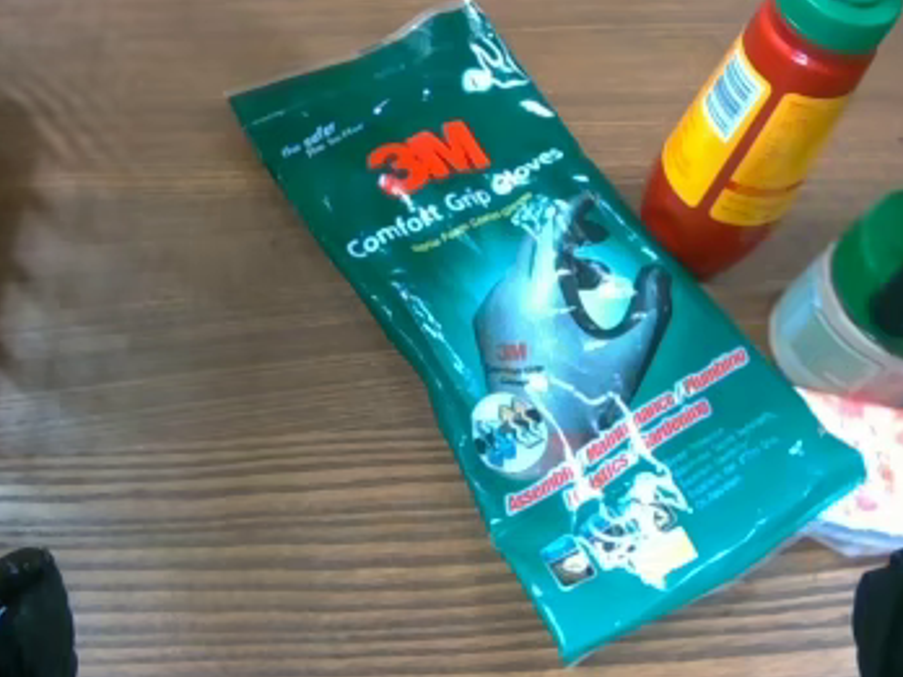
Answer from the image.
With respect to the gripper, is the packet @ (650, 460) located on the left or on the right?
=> right
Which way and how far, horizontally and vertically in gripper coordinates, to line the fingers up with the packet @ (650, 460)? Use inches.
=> right 2.6 in; down 4.9 in
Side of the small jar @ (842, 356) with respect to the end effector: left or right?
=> right
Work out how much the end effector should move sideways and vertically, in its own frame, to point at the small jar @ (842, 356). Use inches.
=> right 5.6 in; down 3.7 in
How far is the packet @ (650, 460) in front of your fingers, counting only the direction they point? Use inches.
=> 7.4 in
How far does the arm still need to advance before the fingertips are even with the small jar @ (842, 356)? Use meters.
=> 0.215 m
